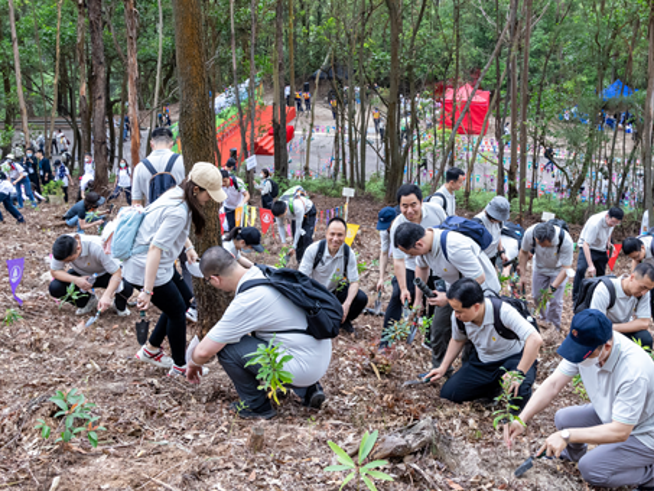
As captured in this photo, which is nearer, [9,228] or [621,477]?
[621,477]

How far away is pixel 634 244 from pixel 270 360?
13.2 feet

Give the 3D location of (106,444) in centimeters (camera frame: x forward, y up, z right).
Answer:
(418, -113, -125)

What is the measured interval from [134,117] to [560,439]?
10.5 meters

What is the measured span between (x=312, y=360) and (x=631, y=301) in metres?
3.13

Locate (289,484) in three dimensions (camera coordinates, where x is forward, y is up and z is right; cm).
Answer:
(382, -127, -19)

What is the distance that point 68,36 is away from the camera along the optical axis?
23.3 m

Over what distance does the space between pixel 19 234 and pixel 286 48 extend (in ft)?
48.5

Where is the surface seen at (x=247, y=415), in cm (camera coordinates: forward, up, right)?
(473, -111, -51)

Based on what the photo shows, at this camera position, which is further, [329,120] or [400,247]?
[329,120]

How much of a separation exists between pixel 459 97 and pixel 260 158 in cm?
879

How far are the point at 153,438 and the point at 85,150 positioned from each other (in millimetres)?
24125

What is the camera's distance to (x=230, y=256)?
15.4 feet

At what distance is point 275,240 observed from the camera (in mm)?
13221

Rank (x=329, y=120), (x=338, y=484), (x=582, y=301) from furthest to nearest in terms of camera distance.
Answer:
1. (x=329, y=120)
2. (x=582, y=301)
3. (x=338, y=484)

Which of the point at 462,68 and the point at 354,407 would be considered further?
the point at 462,68

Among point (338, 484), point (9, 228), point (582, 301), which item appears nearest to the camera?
point (338, 484)

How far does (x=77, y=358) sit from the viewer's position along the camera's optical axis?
622 cm

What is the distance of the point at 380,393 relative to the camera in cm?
555

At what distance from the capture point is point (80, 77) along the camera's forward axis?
72.5 ft

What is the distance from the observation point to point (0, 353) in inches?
241

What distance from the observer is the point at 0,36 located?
2472cm

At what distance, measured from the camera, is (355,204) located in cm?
1946
